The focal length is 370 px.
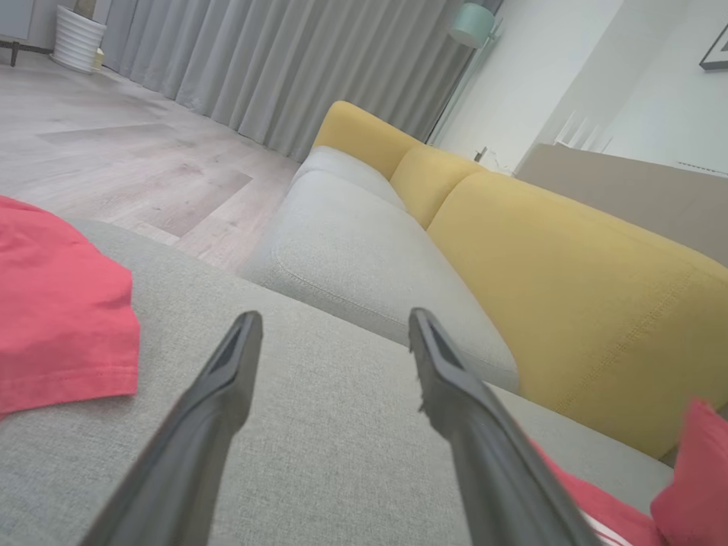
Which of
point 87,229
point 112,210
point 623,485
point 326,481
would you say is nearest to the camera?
point 326,481

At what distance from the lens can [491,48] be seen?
3.079m

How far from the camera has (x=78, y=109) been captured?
1.833 m

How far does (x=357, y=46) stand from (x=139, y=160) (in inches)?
96.38

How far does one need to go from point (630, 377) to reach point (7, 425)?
0.821 metres

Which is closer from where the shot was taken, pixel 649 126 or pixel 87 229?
pixel 87 229

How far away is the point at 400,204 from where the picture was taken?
1867 mm

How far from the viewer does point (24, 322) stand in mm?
191

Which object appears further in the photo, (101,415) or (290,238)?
(290,238)

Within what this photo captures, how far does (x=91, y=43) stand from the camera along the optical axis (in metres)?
2.531

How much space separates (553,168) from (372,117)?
1.558 m

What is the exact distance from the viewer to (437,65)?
3.462m

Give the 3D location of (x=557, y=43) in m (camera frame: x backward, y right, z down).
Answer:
(-2.064, 1.021, -1.212)

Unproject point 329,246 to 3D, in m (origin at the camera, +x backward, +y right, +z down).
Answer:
(-0.733, -0.068, -0.051)

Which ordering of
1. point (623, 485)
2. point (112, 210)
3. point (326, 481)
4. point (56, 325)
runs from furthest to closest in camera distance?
point (112, 210), point (623, 485), point (326, 481), point (56, 325)

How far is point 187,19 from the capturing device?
3.117 meters

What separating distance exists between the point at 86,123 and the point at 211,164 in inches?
25.03

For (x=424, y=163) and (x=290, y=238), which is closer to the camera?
(x=290, y=238)

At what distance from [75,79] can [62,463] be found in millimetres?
3101

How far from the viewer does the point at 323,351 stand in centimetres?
37.0

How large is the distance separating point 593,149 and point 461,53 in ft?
6.997

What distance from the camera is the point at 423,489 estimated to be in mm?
272

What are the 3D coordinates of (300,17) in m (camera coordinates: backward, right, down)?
(-3.211, -0.543, -2.190)
